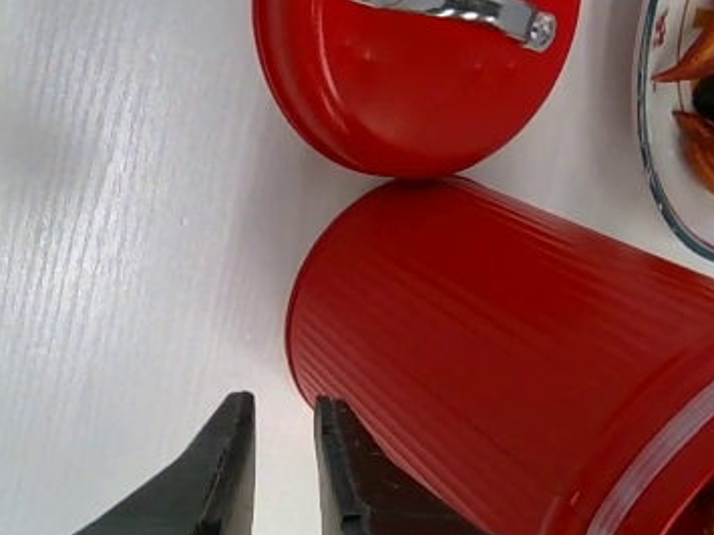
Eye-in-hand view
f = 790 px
Looking through the camera, the point at <5, 379> is about 0.23 m away.
Comparing how far the point at <499, 182> and the point at <212, 11> are from the camera, the farther is the point at <499, 182>.
Between the point at <519, 228> and the point at <690, 89>, the distance is 0.14 m.
Measured from the camera, the point at <519, 228> is 0.24 m away.
The camera is separated from the point at <280, 33> by 0.23 m.
